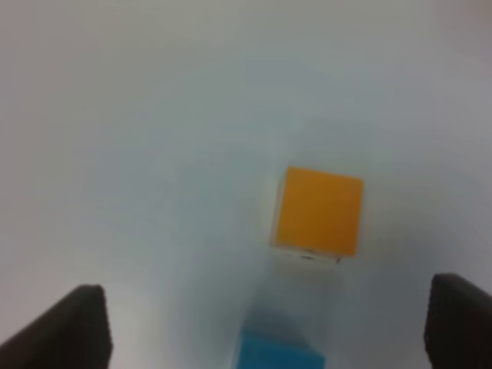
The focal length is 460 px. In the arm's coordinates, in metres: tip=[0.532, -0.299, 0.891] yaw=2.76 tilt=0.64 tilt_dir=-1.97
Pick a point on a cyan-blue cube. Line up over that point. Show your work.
Cyan-blue cube: pixel (277, 355)
Where the gripper would land: (247, 304)
Error right in the image ~ 0.012 m
Error up in the image ~ -0.023 m
Image right, in the arm's axes = (cos(yaw), sin(yaw)) = (cos(2.76), sin(2.76)) = (-0.928, 0.372)
Image up, in the arm's axes = (-sin(yaw), cos(yaw)) = (-0.372, -0.928)
Move = error right * image right + error up * image up = 0.012 * (-0.928, 0.372) + (-0.023) * (-0.372, -0.928) = (-0.003, 0.026) m
Target = tip + move = (0.532, -0.299) + (-0.003, 0.026) = (0.529, -0.273) m
Distance to move = sqrt((-0.003)**2 + 0.026**2) = 0.026 m
Lined up before moving (within 0.02 m)? 0.026 >= 0.02, so no
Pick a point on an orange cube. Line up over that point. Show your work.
Orange cube: pixel (320, 211)
Where the gripper would land: (247, 304)
Error right in the image ~ 0.035 m
Error up in the image ~ 0.045 m
Image right, in the arm's axes = (cos(yaw), sin(yaw)) = (cos(2.76), sin(2.76)) = (-0.928, 0.372)
Image up, in the arm's axes = (-sin(yaw), cos(yaw)) = (-0.372, -0.928)
Move = error right * image right + error up * image up = 0.035 * (-0.928, 0.372) + 0.045 * (-0.372, -0.928) = (-0.049, -0.029) m
Target = tip + move = (0.532, -0.299) + (-0.049, -0.029) = (0.483, -0.328) m
Distance to move = sqrt((-0.049)**2 + (-0.029)**2) = 0.057 m
Lined up before moving (within 0.02 m)? 0.057 >= 0.02, so no
